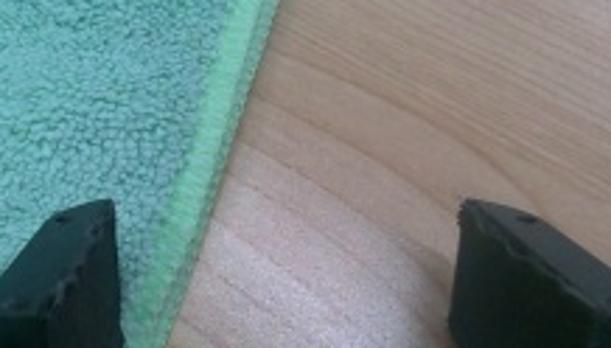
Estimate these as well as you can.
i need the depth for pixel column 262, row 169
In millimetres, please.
Its depth is about 121mm.

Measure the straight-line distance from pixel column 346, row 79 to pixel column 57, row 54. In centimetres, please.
I'd say 5.9cm.

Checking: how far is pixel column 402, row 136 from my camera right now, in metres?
Its depth is about 0.128m.

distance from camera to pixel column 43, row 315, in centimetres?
Its depth is about 6.1cm.

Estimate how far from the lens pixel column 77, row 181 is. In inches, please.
Around 3.9in.

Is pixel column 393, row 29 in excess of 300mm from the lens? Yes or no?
No

